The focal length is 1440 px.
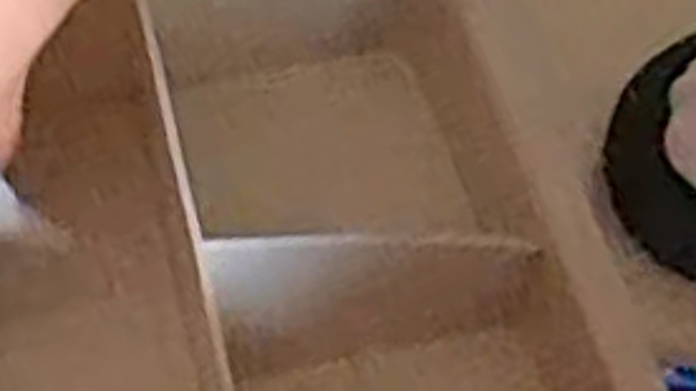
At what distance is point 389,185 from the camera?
1.080 ft

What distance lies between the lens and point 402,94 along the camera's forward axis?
1.091 ft

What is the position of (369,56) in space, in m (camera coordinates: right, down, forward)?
(0.005, -0.032, 0.331)

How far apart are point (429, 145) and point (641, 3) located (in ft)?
1.200

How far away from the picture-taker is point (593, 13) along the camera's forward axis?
67.4 cm

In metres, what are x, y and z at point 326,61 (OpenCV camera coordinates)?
(-0.005, -0.030, 0.327)

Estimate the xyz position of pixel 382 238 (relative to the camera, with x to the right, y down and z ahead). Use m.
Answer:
(0.006, 0.007, 0.253)

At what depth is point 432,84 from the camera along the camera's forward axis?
33.8cm

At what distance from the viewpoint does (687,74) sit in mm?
571

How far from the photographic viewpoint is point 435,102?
1.102 ft

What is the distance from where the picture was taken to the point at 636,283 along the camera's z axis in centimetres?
62.5

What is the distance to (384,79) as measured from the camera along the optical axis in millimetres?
331

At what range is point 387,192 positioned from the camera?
32.9 cm
